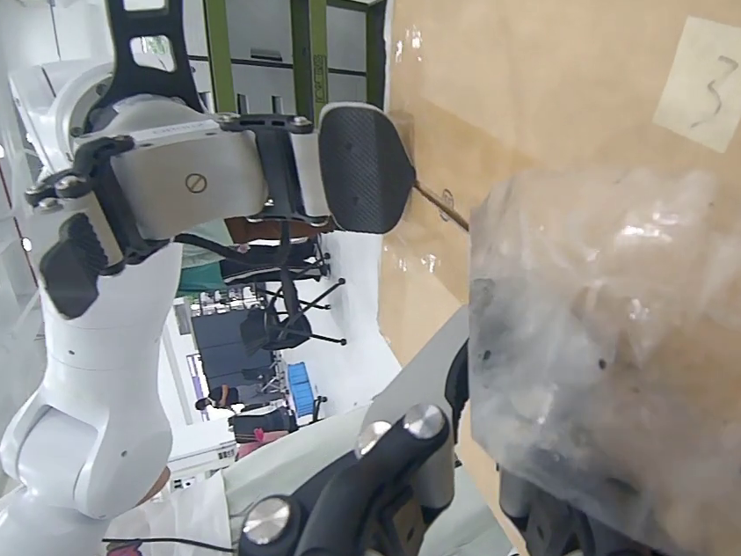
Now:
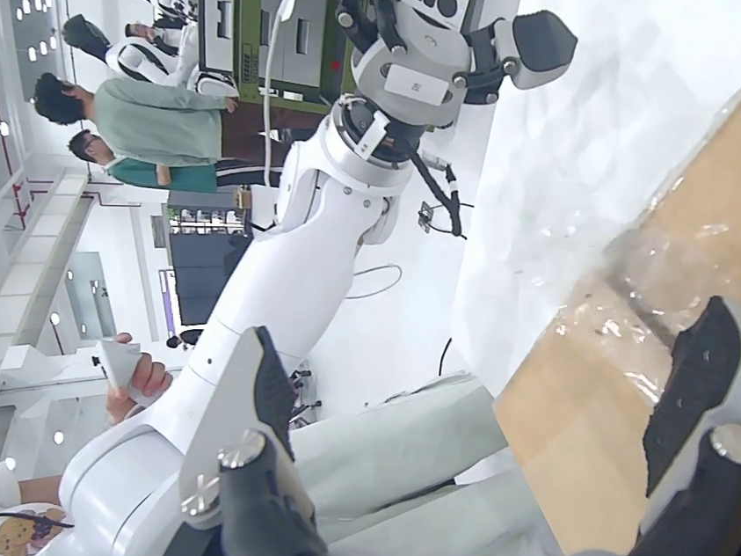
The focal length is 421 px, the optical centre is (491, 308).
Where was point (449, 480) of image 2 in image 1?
hidden
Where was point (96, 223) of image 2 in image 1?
hidden
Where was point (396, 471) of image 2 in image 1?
hidden
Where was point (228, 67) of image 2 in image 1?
hidden
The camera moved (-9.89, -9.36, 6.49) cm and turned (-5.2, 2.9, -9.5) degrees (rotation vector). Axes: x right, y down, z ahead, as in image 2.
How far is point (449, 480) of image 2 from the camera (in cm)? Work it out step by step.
Match in image 1: hidden, so can't triangulate
Depth by eye: about 72.0 cm
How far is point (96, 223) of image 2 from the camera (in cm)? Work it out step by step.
Match in image 1: hidden, so can't triangulate
Depth by eye: about 457.4 cm
